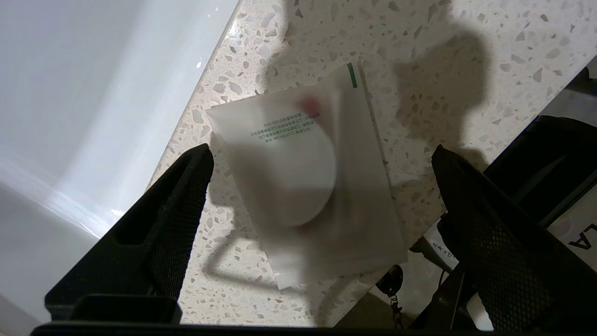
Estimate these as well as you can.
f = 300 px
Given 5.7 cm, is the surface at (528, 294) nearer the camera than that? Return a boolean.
false
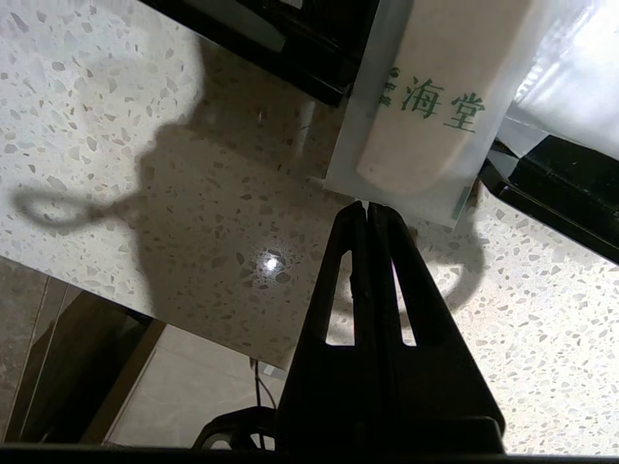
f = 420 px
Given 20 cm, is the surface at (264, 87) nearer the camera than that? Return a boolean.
true
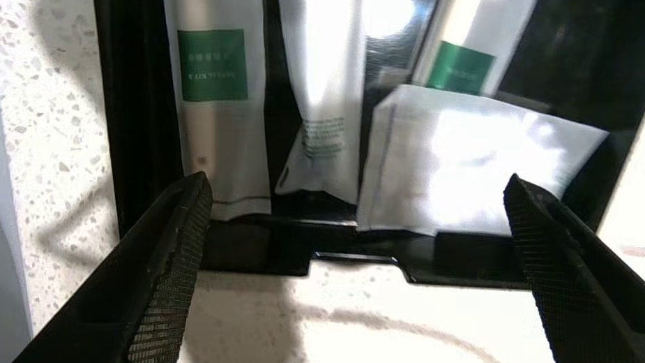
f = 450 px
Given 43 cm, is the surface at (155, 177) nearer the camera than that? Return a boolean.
true
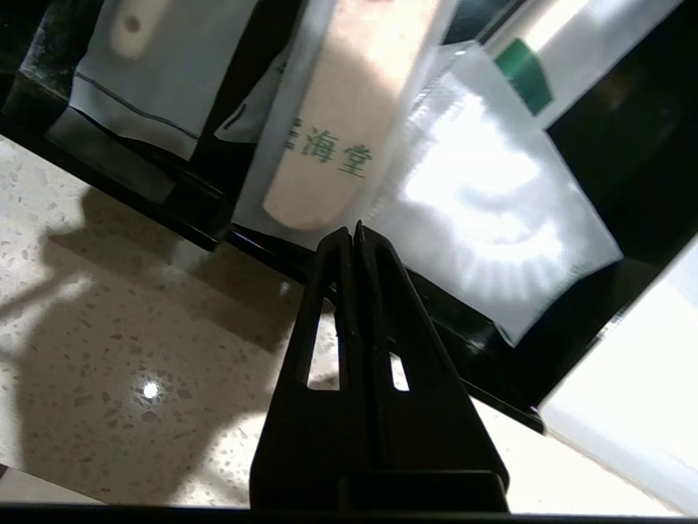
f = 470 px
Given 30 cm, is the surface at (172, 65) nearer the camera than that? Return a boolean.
true
